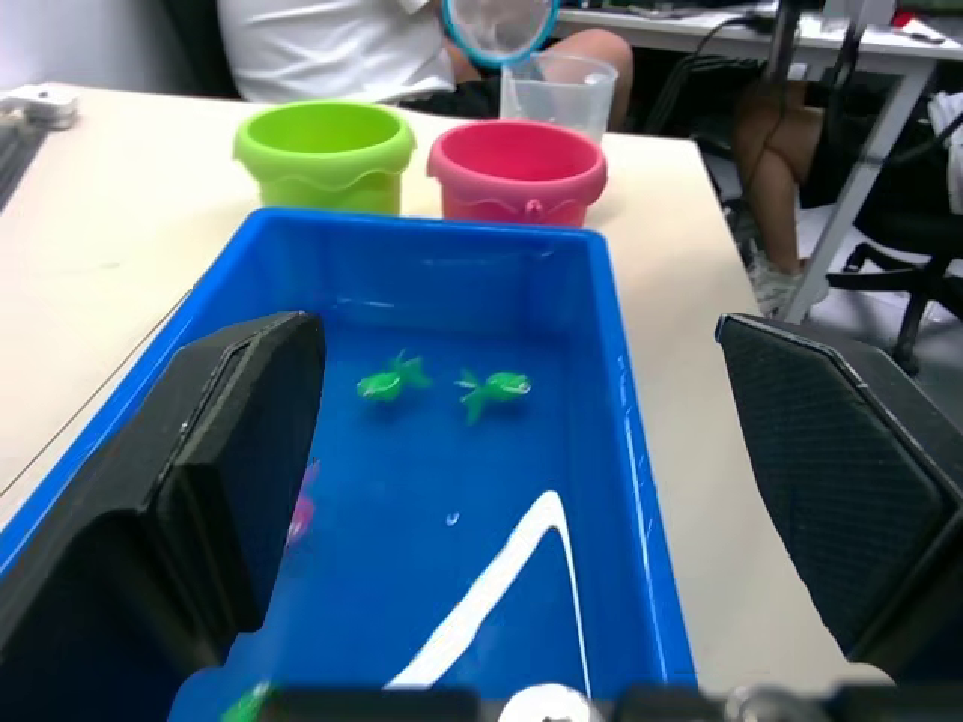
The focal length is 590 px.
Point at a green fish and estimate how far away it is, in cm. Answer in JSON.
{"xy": [382, 387], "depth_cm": 29.8}
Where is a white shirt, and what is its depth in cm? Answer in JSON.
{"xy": [372, 51], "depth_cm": 88.7}
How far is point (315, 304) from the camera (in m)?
0.34
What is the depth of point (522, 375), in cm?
31.6
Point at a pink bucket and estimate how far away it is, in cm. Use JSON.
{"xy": [516, 164], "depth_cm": 44.1}
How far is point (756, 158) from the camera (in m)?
1.30
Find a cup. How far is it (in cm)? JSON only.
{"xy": [557, 89], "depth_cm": 45.9}
